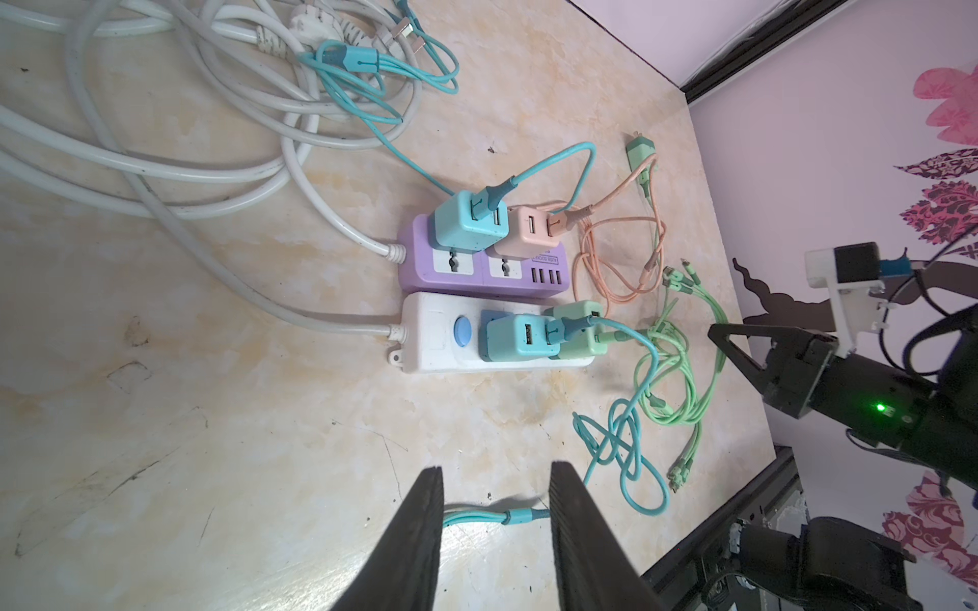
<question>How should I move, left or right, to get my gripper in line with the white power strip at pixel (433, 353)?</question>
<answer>Left</answer>
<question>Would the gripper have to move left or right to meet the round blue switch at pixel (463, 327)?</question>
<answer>Left</answer>
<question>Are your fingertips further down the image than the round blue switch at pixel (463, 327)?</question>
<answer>Yes</answer>
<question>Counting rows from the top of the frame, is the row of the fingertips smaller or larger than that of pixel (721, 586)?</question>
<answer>Smaller</answer>
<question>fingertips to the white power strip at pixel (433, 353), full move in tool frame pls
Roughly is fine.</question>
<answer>Left: 2in, down: 2in and forward: 5in</answer>
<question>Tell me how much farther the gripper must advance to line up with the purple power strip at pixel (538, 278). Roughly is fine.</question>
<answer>About 8in</answer>
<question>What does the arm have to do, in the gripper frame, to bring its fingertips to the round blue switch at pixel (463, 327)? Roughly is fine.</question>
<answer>Left: 1in, down: 2in and forward: 6in</answer>
